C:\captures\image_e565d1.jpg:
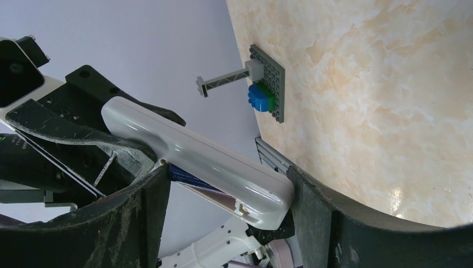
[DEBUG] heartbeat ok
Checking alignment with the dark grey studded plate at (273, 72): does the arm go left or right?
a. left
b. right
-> b.
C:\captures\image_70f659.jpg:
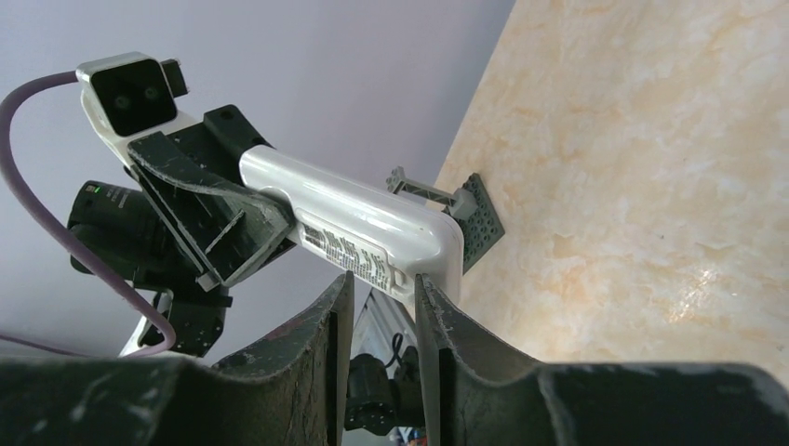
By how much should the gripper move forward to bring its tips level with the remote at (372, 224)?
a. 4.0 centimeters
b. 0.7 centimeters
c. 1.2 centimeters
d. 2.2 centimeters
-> d.
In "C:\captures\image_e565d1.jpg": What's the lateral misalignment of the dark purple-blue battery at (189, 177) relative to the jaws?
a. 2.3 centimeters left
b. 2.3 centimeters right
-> a.
